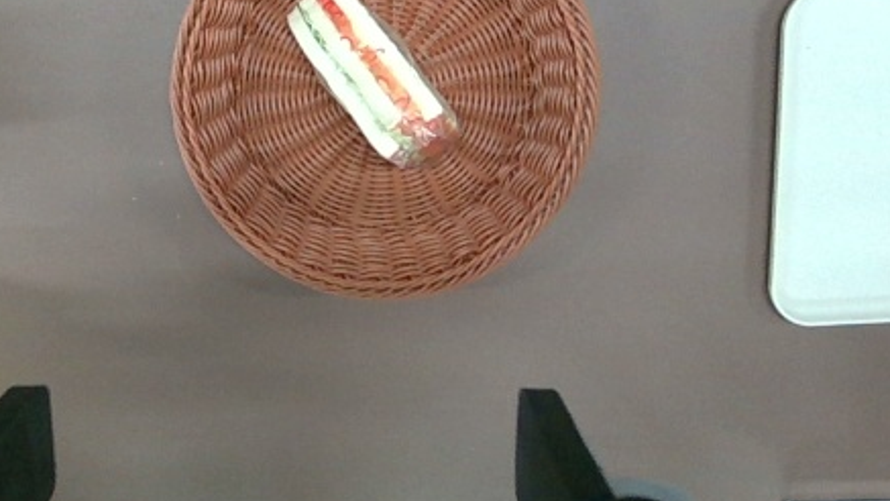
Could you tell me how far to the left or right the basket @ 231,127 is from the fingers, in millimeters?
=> left by 73mm
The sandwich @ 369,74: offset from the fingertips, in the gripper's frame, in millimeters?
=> right by 26mm, then up by 42mm, then forward by 343mm
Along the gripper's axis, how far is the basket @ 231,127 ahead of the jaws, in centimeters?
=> 42.5cm
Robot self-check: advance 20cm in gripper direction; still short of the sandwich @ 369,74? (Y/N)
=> Y
